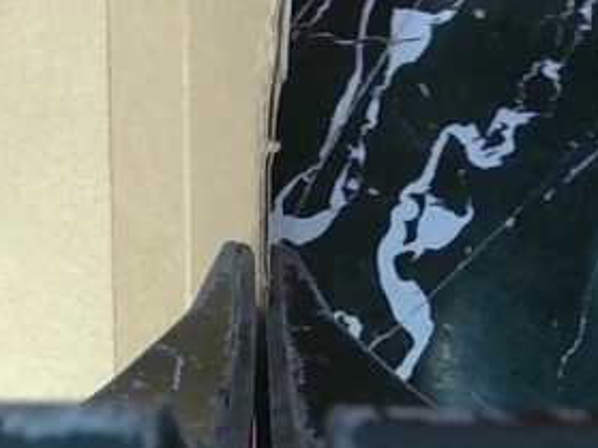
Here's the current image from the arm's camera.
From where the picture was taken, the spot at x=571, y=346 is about 10.4 inches away.
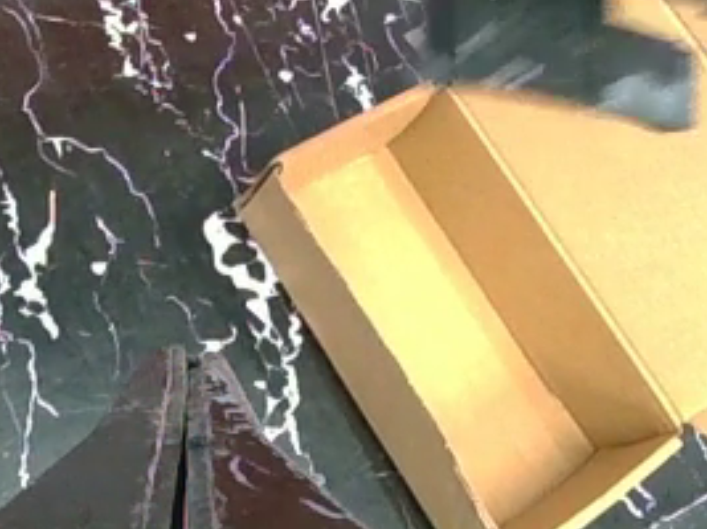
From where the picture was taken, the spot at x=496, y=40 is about 8.2 inches away.
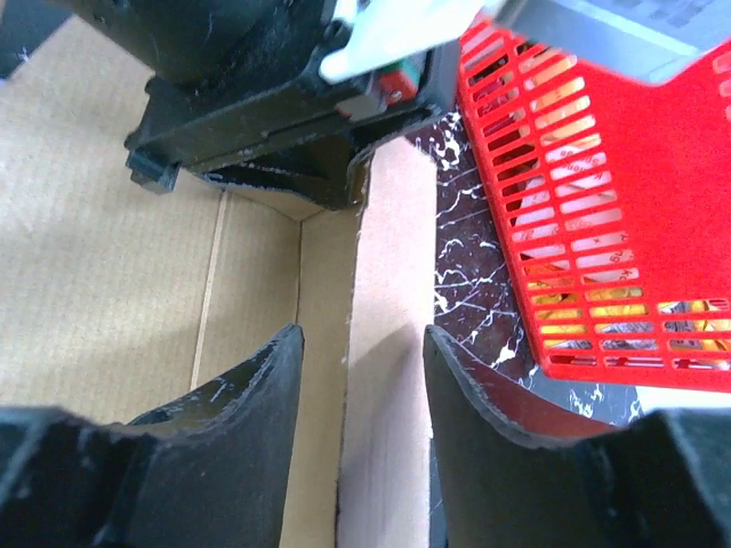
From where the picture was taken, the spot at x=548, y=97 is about 14.1 inches away.
